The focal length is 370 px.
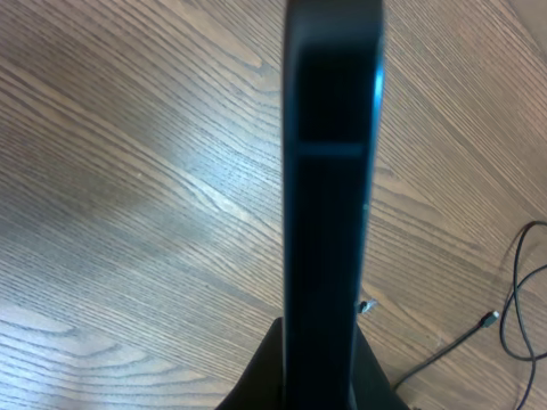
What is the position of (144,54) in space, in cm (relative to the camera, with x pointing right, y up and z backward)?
(-10.4, 12.2, -30.6)

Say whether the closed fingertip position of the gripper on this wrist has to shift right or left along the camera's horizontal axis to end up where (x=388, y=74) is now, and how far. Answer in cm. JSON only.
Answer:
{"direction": "right", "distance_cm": 11.5}

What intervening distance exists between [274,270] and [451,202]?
240mm

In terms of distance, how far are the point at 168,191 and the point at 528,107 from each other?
46.2cm

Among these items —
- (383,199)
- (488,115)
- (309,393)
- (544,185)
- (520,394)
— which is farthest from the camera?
(520,394)

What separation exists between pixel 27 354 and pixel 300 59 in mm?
369

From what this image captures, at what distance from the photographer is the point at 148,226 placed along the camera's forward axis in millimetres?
330

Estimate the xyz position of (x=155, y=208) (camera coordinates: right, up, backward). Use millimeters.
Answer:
(-102, -3, -329)

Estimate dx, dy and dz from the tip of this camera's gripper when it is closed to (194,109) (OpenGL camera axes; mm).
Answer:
(-74, 116, -231)

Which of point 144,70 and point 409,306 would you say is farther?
point 409,306

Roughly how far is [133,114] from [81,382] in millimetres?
236

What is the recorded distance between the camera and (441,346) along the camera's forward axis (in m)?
0.479

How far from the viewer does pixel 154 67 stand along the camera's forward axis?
31.0cm

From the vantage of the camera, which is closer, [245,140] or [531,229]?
[245,140]

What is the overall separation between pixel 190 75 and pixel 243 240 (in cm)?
15.6

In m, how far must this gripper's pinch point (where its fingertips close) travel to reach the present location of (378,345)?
0.393

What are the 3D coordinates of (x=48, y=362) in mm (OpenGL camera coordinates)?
(-188, -132, -322)

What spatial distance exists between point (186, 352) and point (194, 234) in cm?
11.7

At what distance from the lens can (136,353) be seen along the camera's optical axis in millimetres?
345

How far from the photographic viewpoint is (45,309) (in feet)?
1.031

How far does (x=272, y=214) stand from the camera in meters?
0.367

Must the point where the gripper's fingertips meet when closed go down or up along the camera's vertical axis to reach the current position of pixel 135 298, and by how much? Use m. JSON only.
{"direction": "down", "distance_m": 0.049}

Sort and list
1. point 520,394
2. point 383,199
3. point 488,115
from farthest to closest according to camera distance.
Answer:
1. point 520,394
2. point 488,115
3. point 383,199

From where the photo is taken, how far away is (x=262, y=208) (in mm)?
362

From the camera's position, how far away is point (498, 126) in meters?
0.450

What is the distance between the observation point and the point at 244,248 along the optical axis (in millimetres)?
363

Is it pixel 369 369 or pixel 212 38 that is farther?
pixel 212 38
